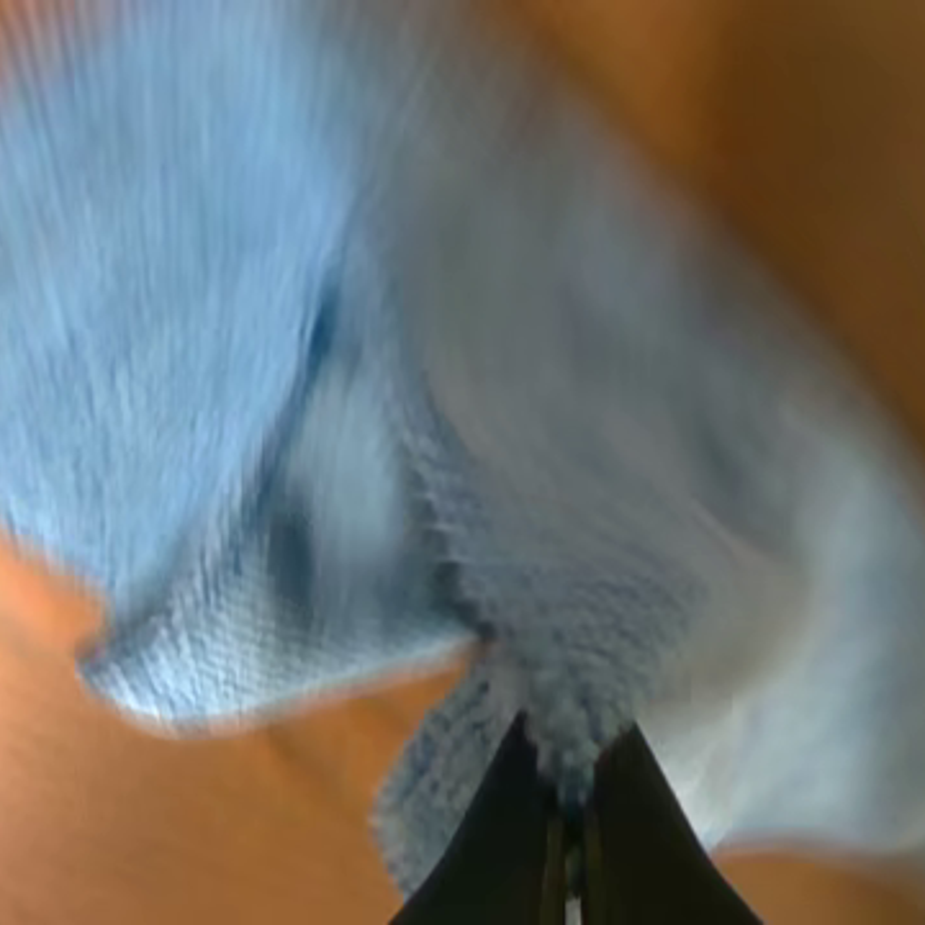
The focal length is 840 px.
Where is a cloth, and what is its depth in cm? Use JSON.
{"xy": [301, 330], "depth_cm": 16.9}
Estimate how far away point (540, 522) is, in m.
0.20
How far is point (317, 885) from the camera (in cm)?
19.7
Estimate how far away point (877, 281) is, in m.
0.22
